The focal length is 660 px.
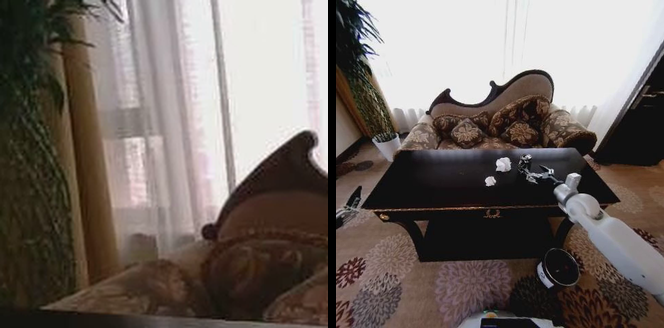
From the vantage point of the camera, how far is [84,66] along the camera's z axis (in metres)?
2.796

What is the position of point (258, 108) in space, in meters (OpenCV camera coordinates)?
(0.351, -0.205, 2.461)

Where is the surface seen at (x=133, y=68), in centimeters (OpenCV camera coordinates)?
(-11.0, -37.8, 275.6)

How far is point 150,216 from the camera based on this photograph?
2804mm

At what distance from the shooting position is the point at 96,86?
286.4 centimetres

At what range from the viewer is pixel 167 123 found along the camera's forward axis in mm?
2698

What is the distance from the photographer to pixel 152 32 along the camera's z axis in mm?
2684

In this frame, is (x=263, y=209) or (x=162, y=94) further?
(x=162, y=94)

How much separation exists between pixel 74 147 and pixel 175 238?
1.808 feet

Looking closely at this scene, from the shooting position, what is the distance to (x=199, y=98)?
2.591m

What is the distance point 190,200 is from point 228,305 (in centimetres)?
108.6

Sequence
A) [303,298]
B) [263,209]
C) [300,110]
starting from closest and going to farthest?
1. [303,298]
2. [263,209]
3. [300,110]

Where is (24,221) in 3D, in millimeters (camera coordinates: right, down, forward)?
(-437, 188, 2211)

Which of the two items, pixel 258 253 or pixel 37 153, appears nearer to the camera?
pixel 258 253

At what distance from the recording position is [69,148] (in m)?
2.736

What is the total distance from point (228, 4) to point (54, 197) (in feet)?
3.089

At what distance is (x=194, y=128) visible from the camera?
2.618 metres

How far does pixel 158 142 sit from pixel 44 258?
74.3cm

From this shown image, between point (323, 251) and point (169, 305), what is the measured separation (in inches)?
15.40

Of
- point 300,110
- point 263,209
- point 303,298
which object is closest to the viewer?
point 303,298

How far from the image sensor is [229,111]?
2520 mm

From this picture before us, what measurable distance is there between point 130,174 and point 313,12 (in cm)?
101.8

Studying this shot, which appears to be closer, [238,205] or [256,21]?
[238,205]
